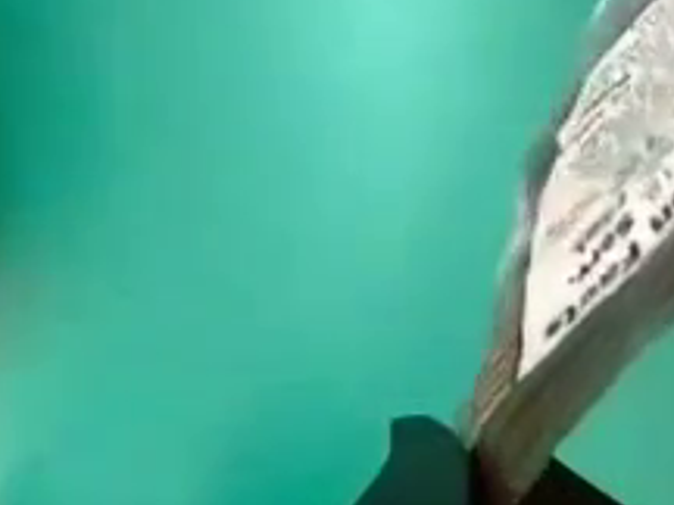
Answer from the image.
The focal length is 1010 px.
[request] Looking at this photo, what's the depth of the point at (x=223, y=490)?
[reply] Approximately 316 mm.
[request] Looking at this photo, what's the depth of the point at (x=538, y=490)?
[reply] Approximately 84 mm.
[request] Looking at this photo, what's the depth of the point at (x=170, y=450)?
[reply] Approximately 315 mm.
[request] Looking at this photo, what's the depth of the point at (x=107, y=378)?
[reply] Approximately 307 mm.
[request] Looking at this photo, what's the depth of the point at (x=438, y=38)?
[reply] Approximately 227 mm.
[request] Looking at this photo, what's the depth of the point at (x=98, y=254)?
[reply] Approximately 285 mm.
